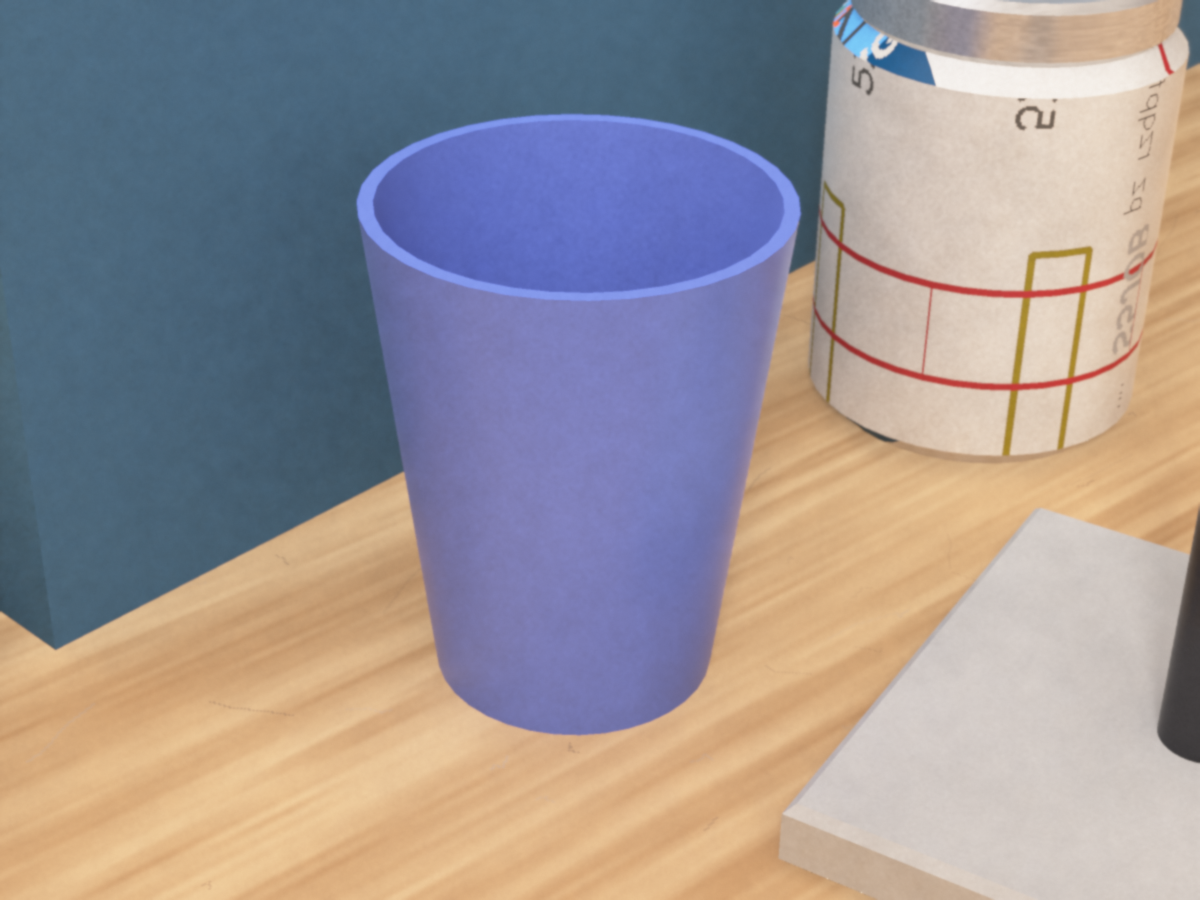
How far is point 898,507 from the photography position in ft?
1.69

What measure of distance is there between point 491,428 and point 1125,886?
0.14 meters

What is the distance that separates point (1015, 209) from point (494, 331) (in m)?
0.16

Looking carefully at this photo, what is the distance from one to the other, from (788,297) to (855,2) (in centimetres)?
12.3

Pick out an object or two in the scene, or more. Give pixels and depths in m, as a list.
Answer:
- cup (576,398): 0.386 m

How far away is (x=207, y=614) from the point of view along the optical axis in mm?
473

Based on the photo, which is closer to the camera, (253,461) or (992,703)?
(992,703)

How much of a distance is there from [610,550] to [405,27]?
0.444 feet

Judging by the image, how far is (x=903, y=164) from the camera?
496 millimetres

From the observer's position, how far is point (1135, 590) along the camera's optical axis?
1.510 ft

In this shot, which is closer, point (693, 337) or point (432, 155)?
point (693, 337)

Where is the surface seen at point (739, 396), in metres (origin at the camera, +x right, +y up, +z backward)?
(0.026, 0.010, -0.405)

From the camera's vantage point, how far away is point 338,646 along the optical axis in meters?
0.46

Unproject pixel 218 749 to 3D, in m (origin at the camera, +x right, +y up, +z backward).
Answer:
(-0.077, -0.061, -0.433)

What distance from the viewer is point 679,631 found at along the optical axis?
0.43m

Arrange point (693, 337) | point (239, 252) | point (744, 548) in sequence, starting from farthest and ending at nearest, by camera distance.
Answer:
point (744, 548)
point (239, 252)
point (693, 337)

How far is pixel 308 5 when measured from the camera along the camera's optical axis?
0.45 meters

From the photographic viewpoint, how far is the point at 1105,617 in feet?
1.48
